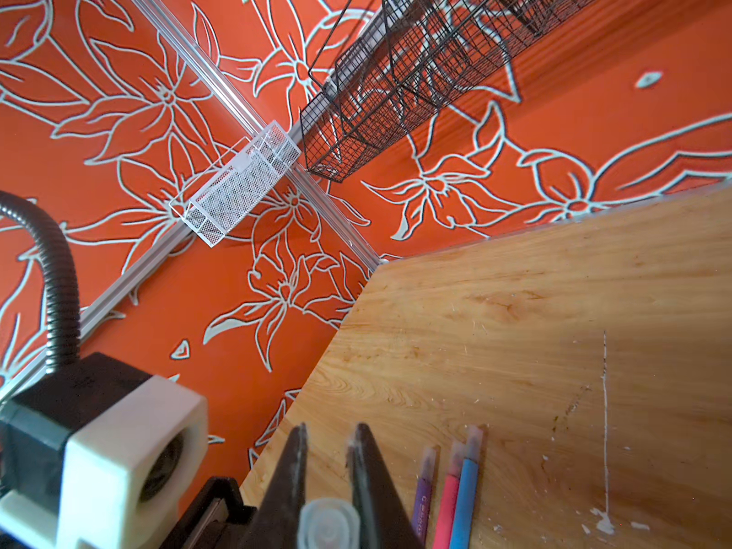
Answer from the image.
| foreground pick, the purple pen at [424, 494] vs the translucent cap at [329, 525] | the translucent cap |
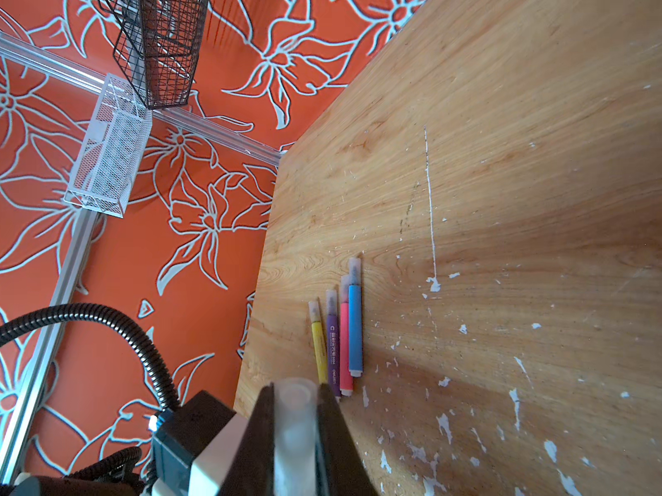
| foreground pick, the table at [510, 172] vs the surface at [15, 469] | the table at [510, 172] |
